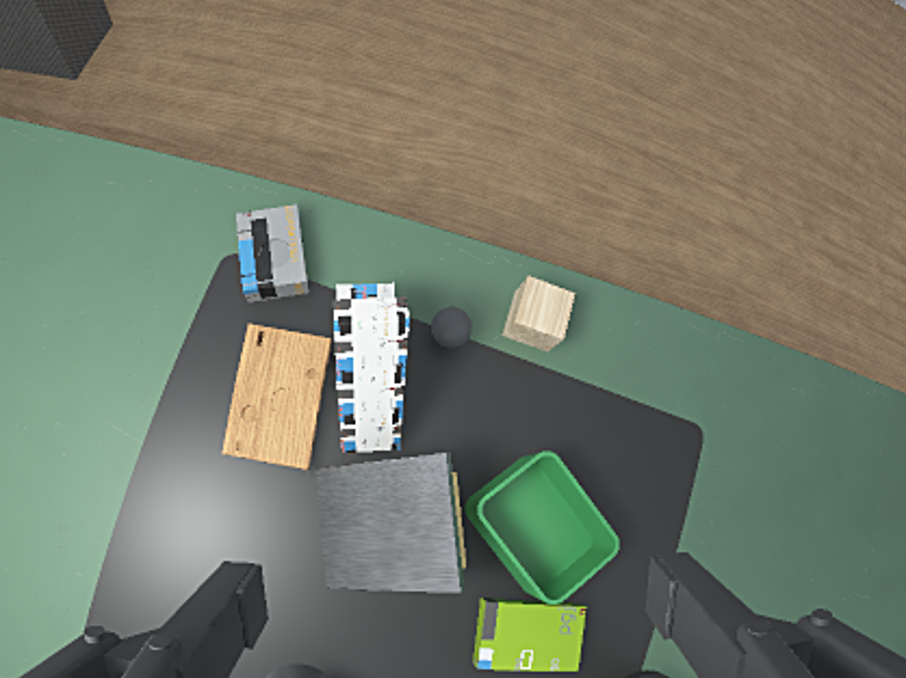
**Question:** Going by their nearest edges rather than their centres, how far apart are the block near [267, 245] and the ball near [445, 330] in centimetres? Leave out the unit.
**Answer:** 12.5

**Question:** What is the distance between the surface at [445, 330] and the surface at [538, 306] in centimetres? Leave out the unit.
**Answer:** 9.2

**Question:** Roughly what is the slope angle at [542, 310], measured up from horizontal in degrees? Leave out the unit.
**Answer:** 0

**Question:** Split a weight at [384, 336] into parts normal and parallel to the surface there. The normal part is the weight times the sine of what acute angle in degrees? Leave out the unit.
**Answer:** 28

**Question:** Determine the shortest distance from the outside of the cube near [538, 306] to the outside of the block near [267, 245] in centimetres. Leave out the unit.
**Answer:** 19.9

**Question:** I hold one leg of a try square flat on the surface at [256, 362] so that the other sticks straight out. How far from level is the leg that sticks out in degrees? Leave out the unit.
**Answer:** 90

